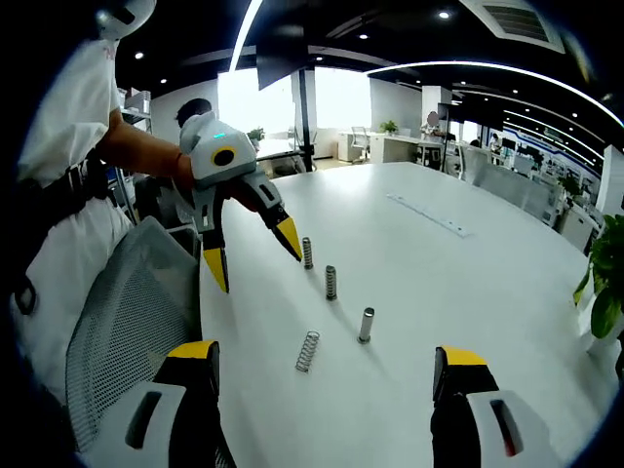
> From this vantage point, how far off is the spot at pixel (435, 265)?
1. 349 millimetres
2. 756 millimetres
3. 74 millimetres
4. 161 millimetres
1. 349 millimetres
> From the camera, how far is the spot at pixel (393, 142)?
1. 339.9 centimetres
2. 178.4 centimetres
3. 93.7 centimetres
1. 339.9 centimetres
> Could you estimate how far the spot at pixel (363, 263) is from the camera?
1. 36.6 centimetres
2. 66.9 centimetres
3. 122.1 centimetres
1. 36.6 centimetres
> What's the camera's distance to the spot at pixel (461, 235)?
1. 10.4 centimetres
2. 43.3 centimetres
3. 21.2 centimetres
2. 43.3 centimetres
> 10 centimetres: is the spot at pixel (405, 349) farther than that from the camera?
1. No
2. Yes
2. Yes
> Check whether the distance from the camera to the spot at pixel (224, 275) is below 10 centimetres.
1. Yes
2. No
2. No
